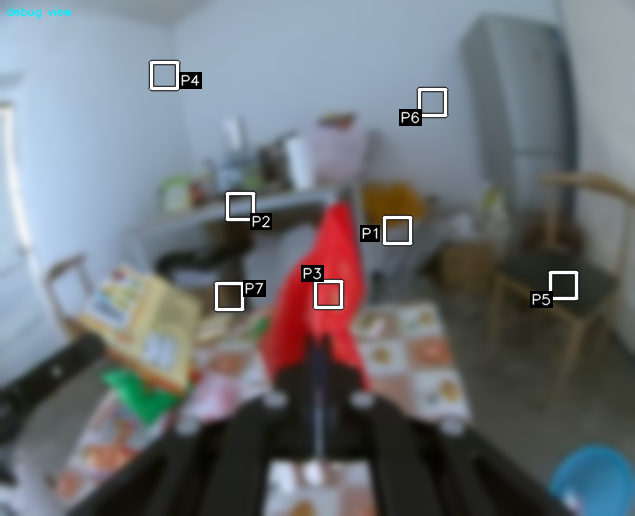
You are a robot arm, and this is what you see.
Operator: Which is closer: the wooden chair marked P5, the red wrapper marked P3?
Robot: the red wrapper
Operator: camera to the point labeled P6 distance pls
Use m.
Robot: 1.77 m
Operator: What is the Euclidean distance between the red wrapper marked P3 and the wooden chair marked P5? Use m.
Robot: 0.88 m
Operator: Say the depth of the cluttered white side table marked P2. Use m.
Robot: 1.05 m
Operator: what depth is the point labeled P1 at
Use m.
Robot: 1.70 m
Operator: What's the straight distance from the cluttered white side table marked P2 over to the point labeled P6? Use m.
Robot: 1.67 m
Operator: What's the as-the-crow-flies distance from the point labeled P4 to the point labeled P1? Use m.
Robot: 2.59 m
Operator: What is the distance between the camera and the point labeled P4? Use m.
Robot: 2.04 m
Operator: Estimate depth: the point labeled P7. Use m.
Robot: 1.49 m
